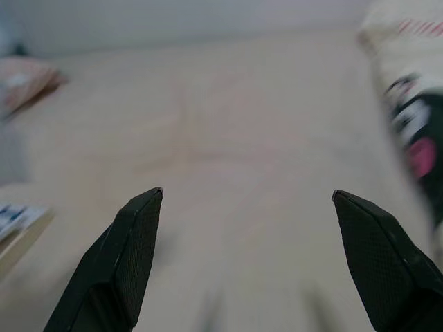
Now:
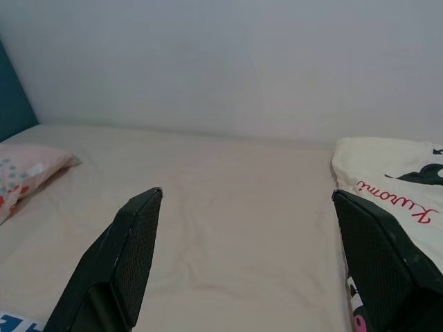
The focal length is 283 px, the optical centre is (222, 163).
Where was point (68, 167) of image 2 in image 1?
[55, 86]
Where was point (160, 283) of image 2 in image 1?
[152, 158]
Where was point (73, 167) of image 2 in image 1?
[60, 85]
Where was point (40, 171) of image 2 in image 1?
[21, 83]
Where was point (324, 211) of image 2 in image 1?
[356, 70]
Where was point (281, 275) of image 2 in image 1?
[304, 130]
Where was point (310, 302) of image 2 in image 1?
[346, 148]
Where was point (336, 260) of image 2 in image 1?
[377, 106]
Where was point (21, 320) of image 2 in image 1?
out of view
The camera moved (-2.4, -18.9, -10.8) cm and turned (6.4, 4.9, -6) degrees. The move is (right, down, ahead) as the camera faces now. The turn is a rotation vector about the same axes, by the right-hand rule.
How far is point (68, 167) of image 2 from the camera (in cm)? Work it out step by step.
In image 1: (55, 86)
Lens distortion: small
With the camera's turn undone = (55, 86) rotated by (-6.4, -4.9, 6) degrees = (34, 97)
Shift in y = 97 - 167 = -70 px
Pixels from centre = 97 - 163 = -66 px
Depth = (focal length * move down - pixels from centre * move ahead) / shift = (283 * (-18.9) - (-66) * (-10.8)) / (-70) = (-5348.7 - 712.8) / (-70) = -6061.5 / (-70) = 86.6 cm
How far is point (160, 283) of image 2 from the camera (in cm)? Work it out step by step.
In image 1: (152, 158)
Lens distortion: small
With the camera's turn undone = (152, 158) rotated by (-6.4, -4.9, 6) degrees = (125, 181)
Shift in y = 181 - 283 = -102 px
Pixels from centre = 181 - 163 = 18 px
Depth = (focal length * move down - pixels from centre * move ahead) / shift = (283 * (-18.9) - 18 * (-10.8)) / (-102) = (-5348.7 - (-194.4)) / (-102) = -5154.3 / (-102) = 50.5 cm
